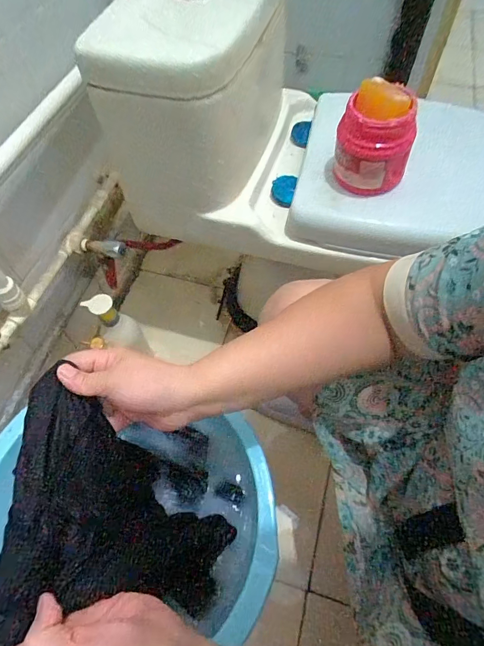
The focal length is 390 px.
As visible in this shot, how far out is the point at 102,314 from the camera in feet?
2.381

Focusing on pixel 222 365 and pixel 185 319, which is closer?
pixel 222 365

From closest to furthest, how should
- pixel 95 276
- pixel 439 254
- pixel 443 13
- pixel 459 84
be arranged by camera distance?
1. pixel 439 254
2. pixel 95 276
3. pixel 443 13
4. pixel 459 84

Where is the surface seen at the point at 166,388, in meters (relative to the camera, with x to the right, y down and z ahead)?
(-0.061, 0.054, 0.318)

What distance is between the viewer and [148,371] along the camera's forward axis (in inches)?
12.60

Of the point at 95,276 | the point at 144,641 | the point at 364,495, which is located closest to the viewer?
the point at 144,641

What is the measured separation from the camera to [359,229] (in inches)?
22.21

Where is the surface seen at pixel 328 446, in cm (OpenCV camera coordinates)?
(11.3, 16.1, 50.6)

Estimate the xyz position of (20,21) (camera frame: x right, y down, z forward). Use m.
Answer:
(-0.366, -0.497, 0.641)

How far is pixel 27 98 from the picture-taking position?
0.757 m

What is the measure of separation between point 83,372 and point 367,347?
0.843 ft

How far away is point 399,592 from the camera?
16.19 inches

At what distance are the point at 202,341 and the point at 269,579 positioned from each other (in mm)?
614

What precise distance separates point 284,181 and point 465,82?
1401mm

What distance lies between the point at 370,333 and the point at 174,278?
77.7cm

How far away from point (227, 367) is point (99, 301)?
0.472m

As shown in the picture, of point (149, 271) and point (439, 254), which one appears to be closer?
point (439, 254)

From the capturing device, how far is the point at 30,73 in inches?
28.16

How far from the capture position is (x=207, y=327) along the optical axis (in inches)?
40.73

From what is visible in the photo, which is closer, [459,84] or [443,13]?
[443,13]

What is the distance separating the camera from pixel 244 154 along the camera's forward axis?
2.560 ft

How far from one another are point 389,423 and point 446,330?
169mm

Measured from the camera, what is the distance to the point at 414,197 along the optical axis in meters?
0.543
